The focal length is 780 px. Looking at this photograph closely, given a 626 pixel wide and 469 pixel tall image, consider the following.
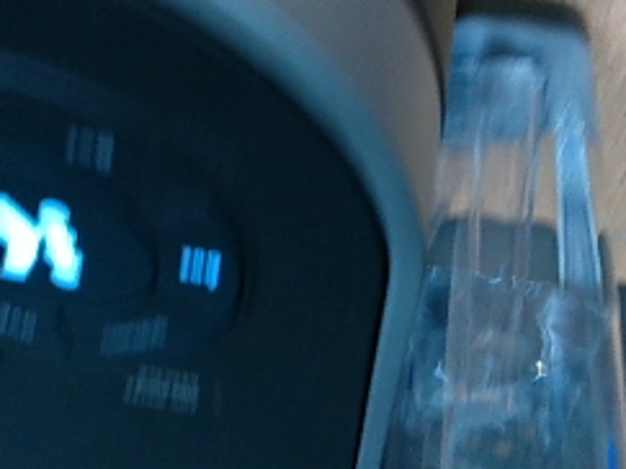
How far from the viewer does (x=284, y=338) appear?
13.2 cm

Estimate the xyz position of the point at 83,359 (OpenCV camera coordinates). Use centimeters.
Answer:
(-4.3, 2.3, 14.9)

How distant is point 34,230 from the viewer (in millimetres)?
121

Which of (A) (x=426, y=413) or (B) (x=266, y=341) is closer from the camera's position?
(B) (x=266, y=341)

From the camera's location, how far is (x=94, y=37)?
0.091m

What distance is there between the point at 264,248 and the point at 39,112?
3.6 centimetres

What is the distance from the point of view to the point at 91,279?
12.8cm

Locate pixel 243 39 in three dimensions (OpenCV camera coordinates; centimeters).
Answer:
(-0.8, -2.2, 8.7)

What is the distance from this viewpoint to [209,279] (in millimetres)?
123

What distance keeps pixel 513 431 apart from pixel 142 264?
154mm

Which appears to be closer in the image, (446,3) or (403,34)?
(403,34)

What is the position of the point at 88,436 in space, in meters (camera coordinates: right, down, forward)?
(-0.049, 0.044, 0.175)

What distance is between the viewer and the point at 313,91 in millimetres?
91

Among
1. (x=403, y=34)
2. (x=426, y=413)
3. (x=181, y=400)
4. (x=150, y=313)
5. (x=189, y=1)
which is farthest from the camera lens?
(x=426, y=413)

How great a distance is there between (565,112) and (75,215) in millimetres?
303

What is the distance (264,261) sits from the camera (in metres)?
0.117

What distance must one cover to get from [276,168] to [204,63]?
0.70 inches

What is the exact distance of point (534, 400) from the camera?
24.6cm

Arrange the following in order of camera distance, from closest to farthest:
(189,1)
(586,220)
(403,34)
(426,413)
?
1. (189,1)
2. (403,34)
3. (426,413)
4. (586,220)

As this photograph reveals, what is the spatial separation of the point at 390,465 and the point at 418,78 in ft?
0.485

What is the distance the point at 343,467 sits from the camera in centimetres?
16.5

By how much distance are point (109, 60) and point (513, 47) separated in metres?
0.325
